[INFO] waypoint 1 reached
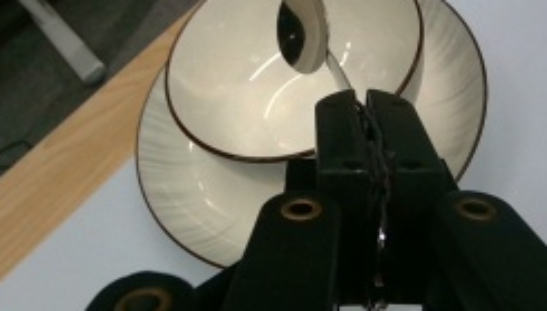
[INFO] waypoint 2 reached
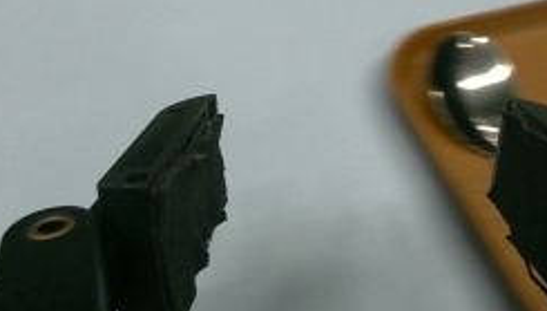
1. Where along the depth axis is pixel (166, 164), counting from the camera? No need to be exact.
about 8 centimetres
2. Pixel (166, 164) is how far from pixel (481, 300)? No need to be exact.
about 12 centimetres
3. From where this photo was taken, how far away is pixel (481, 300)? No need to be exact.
about 15 centimetres
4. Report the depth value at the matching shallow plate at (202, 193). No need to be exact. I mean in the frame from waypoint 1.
about 26 centimetres
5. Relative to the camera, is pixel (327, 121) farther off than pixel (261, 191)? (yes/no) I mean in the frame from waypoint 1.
no
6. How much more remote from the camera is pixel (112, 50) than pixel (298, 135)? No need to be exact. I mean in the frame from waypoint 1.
about 118 centimetres
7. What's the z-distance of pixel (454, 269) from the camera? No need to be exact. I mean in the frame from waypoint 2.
about 16 centimetres
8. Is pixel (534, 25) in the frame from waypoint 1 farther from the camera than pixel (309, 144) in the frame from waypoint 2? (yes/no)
yes
